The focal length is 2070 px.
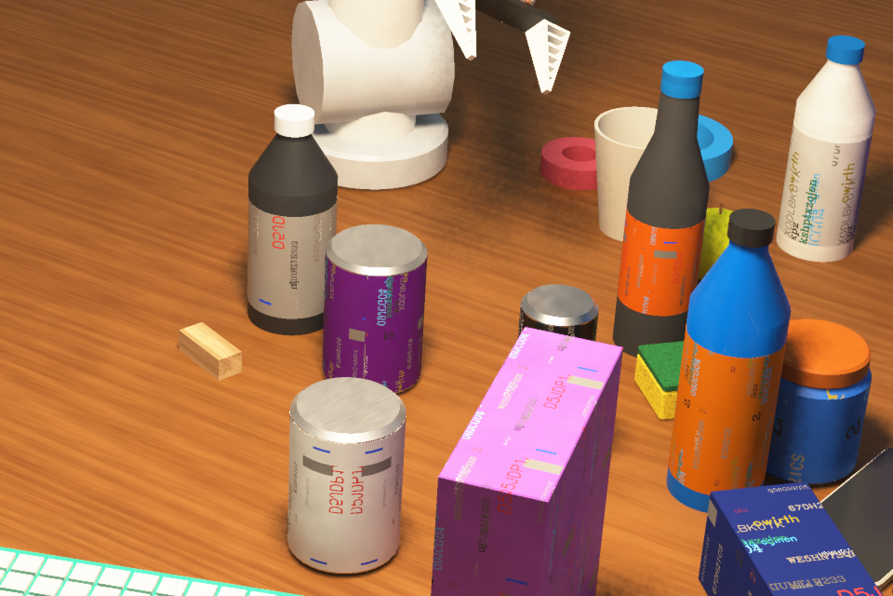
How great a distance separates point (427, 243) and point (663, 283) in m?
0.256

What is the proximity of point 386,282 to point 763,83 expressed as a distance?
2.366ft

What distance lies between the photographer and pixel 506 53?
2.100 m

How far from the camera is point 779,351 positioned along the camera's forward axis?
4.514 ft

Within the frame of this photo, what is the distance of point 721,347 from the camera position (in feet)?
4.471

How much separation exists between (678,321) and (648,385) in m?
0.071

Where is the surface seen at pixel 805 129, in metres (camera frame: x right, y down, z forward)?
(0.295, -0.138, 1.705)

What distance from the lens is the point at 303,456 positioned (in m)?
1.308

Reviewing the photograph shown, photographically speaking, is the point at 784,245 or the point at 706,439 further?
the point at 784,245

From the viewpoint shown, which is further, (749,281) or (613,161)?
(613,161)

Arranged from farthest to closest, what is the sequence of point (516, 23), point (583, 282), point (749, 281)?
point (583, 282), point (516, 23), point (749, 281)

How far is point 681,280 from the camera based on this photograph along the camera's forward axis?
61.66 inches

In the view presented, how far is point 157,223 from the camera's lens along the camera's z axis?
1.748m

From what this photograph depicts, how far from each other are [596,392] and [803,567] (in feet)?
0.619

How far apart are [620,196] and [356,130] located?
248 millimetres

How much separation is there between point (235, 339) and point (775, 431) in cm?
42.2

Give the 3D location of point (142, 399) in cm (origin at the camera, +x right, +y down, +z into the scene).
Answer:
(-22.2, 7.4, 151.2)

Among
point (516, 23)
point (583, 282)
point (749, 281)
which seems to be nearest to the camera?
point (749, 281)

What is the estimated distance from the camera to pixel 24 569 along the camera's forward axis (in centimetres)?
130.5

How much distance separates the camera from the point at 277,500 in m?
1.413

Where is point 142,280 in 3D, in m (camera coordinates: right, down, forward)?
(-0.244, -0.014, 1.662)

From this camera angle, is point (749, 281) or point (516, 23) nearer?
point (749, 281)

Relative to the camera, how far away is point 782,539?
1.284 m
